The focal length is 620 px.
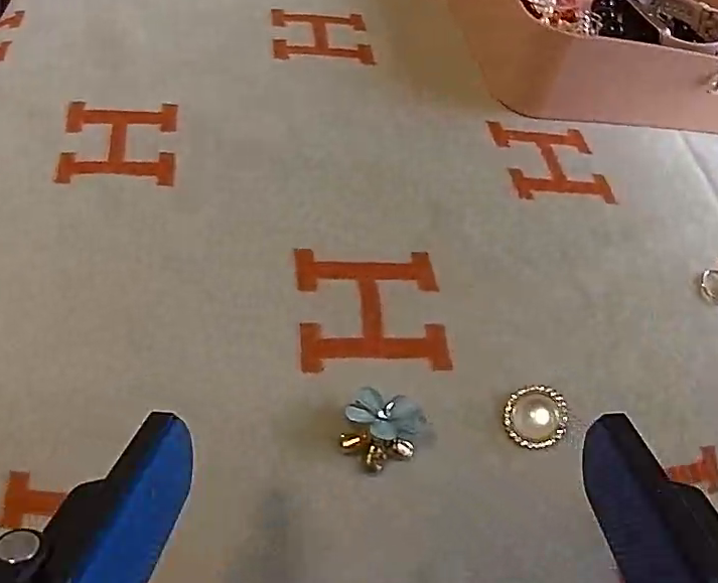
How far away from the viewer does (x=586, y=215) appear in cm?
23.0

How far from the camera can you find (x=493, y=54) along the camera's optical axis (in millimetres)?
259

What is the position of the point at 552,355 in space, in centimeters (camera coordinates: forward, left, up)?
(19.3, -6.2, -2.1)

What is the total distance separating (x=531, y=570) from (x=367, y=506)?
4.9 cm

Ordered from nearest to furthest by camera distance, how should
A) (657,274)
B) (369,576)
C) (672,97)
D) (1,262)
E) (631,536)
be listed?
(631,536) < (369,576) < (1,262) < (657,274) < (672,97)

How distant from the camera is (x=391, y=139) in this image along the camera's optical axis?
0.24 meters

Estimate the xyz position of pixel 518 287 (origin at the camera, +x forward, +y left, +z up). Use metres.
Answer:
(0.206, -0.054, 0.001)

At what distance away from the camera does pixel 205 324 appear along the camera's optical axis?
183 millimetres

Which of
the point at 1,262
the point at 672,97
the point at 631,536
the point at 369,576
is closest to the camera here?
the point at 631,536

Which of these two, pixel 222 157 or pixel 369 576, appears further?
pixel 222 157

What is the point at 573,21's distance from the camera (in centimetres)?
29.0

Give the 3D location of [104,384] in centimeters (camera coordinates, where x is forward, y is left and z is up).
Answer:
(16.7, 7.4, -2.7)

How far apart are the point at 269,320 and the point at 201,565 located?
0.08m

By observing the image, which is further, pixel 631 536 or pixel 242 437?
pixel 242 437

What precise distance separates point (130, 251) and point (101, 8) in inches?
6.12

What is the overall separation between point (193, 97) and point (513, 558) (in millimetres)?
204

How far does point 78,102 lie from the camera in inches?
8.98

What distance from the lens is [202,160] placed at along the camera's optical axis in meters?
0.22

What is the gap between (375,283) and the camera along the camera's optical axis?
0.655 feet

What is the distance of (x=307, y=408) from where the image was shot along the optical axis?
0.17 meters

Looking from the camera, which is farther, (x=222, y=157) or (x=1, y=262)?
(x=222, y=157)

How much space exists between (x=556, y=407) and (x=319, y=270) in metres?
0.09

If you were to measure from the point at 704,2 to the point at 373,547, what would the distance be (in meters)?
0.36
